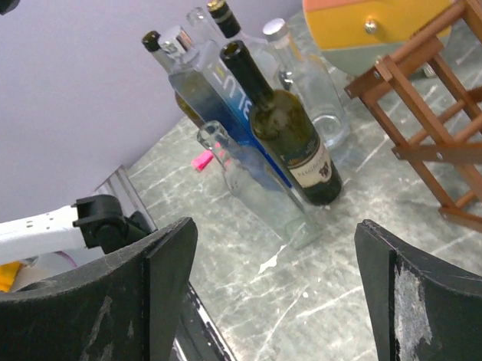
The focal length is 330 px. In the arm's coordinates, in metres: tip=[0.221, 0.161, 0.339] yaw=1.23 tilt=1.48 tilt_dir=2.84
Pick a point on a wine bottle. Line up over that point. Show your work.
Wine bottle: at (150, 40)
Where the gripper would land: (392, 342)
Error right in the image ≈ -0.222 m
Error up in the image ≈ 0.352 m
Image right, in the arm's axes = (cos(yaw), sin(yaw)) = (cos(1.23), sin(1.23)) = (0.334, 0.942)
Image up, in the arm's axes = (-sin(yaw), cos(yaw)) = (-0.942, 0.334)
Move = error right × image right + error up × image up = -0.222 × (0.334, 0.942) + 0.352 × (-0.942, 0.334) = (-0.406, -0.092) m
Goal = tip + move = (0.221, 0.161) + (-0.406, -0.092) = (-0.185, 0.069) m
Length of the move = √((-0.406)² + (-0.092)²) = 0.416 m
Lined up before moving (within 0.02 m)? 0.416 ≥ 0.02, so no
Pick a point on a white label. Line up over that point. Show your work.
White label: at (313, 172)
Where the gripper would land: (392, 342)
Error right in the image ≈ -0.061 m
Error up in the image ≈ 0.212 m
Image right, in the arm's axes = (cos(yaw), sin(yaw)) = (cos(1.23), sin(1.23)) = (0.334, 0.942)
Image up, in the arm's axes = (-sin(yaw), cos(yaw)) = (-0.942, 0.334)
Move = error right × image right + error up × image up = -0.061 × (0.334, 0.942) + 0.212 × (-0.942, 0.334) = (-0.220, 0.013) m
Goal = tip + move = (0.221, 0.161) + (-0.220, 0.013) = (0.001, 0.174) m
Length of the move = √((-0.220)² + 0.013²) = 0.220 m
Lined up before moving (within 0.02 m)? 0.220 ≥ 0.02, so no
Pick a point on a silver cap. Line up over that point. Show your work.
Silver cap: at (274, 30)
Where the gripper would land: (392, 342)
Error right in the image ≈ -0.059 m
Error up in the image ≈ 0.354 m
Image right, in the arm's axes = (cos(yaw), sin(yaw)) = (cos(1.23), sin(1.23)) = (0.334, 0.942)
Image up, in the arm's axes = (-sin(yaw), cos(yaw)) = (-0.942, 0.334)
Move = error right × image right + error up × image up = -0.059 × (0.334, 0.942) + 0.354 × (-0.942, 0.334) = (-0.353, 0.063) m
Goal = tip + move = (0.221, 0.161) + (-0.353, 0.063) = (-0.132, 0.224) m
Length of the move = √((-0.353)² + 0.063²) = 0.359 m
Lined up before moving (within 0.02 m)? 0.359 ≥ 0.02, so no
